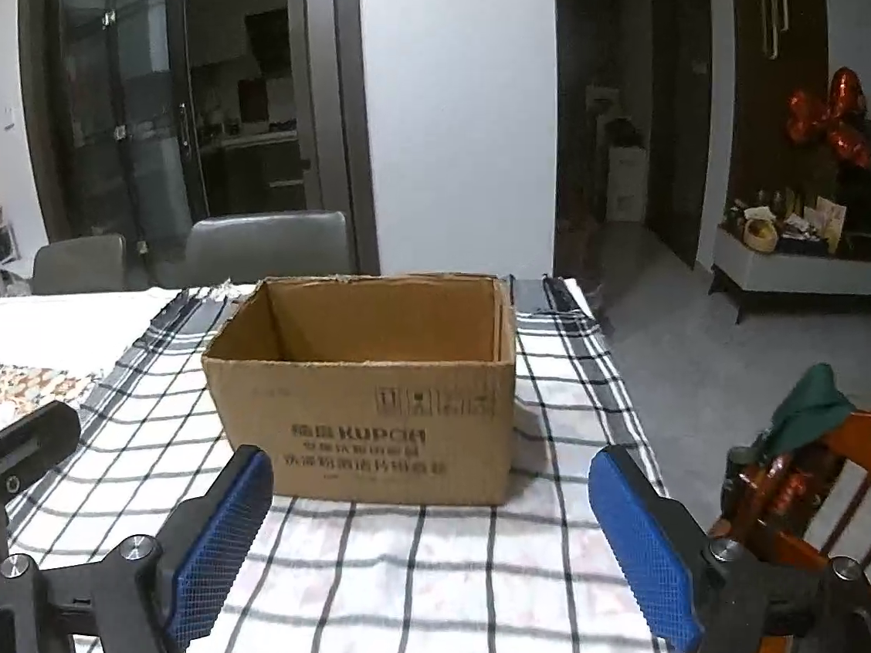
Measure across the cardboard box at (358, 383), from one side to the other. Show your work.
Actual size ≈ 20.7 cm
Edges: (358, 276), (358, 502)
Size in pixels = 502 - 276 = 226 px
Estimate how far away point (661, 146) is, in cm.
296.7
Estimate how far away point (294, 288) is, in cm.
45.5
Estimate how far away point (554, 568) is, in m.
0.32
